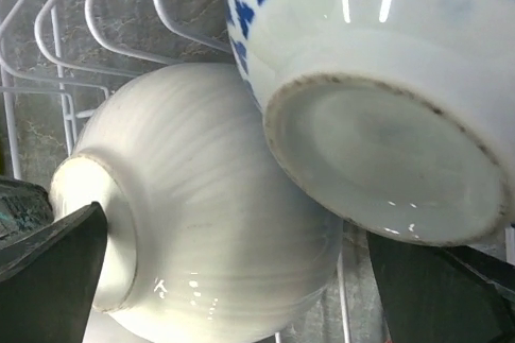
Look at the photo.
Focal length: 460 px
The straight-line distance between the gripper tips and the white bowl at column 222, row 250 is 0.016 metres.
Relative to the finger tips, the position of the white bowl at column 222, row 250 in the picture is lower.
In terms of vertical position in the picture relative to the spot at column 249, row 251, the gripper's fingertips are further up.
